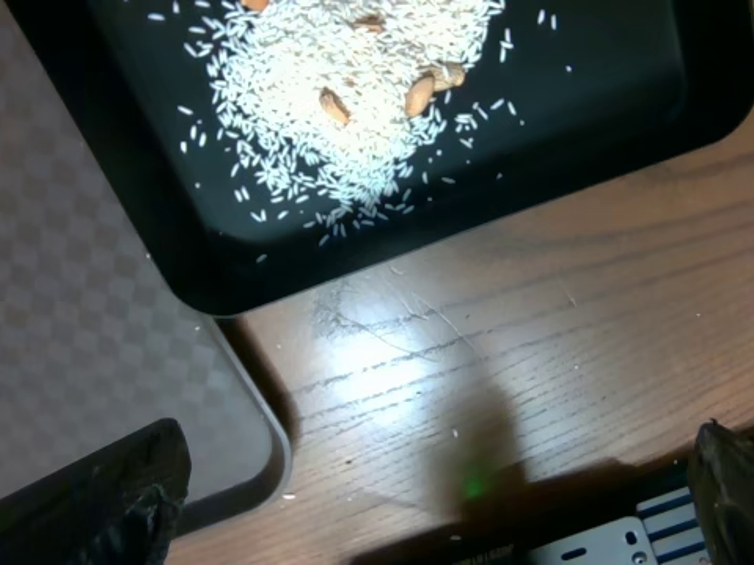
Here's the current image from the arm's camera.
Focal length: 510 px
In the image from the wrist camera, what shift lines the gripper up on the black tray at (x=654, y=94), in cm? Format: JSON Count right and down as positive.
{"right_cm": 10.7, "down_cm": -5.1}
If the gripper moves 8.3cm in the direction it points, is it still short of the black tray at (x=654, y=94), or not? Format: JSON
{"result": true}
